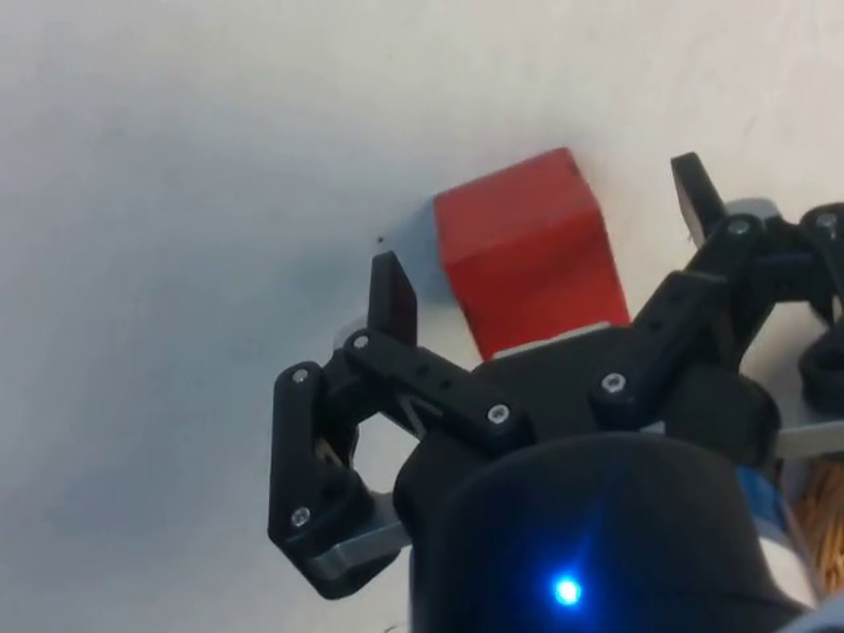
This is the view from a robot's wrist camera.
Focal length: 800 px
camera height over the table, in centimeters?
27
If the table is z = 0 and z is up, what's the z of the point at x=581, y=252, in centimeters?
5
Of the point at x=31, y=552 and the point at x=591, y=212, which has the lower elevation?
point at x=31, y=552
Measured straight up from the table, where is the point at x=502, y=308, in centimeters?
5
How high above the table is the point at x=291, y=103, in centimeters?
0
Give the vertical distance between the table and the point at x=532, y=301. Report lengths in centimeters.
5
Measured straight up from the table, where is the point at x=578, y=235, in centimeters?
5
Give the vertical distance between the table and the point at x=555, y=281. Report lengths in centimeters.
5
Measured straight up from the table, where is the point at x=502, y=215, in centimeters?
3
